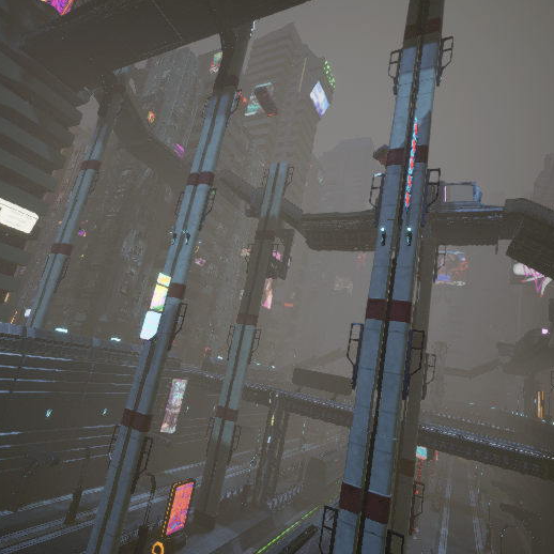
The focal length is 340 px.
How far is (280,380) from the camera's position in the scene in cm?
6698

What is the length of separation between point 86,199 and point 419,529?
49.9 m

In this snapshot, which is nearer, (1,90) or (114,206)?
(1,90)

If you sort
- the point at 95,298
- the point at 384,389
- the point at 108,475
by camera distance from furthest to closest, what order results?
the point at 95,298
the point at 108,475
the point at 384,389

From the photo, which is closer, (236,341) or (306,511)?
(236,341)

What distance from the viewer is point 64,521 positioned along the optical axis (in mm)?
26263

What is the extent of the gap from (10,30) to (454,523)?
74.3 m

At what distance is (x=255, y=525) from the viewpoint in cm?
3156

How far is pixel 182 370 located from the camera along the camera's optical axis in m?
43.4

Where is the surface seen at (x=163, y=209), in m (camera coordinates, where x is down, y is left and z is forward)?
(-10.68, 18.08, 55.32)

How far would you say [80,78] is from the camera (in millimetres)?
39131

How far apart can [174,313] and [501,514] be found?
56.1 metres

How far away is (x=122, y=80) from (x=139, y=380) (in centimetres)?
3191

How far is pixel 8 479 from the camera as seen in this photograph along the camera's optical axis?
1054 inches

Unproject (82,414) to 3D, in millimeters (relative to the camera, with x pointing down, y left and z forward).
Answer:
(12955, 18184, 32060)

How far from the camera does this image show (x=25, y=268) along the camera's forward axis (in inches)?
2264

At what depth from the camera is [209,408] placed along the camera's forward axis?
48.0 metres

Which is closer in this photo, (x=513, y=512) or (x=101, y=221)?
(x=513, y=512)

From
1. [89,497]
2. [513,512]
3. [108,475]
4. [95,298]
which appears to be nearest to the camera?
[108,475]

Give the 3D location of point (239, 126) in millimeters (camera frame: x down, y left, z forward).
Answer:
(-28625, 7218, 66830)

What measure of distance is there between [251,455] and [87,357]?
33.9m

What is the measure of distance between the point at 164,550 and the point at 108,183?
47171mm

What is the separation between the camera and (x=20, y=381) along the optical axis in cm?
2738
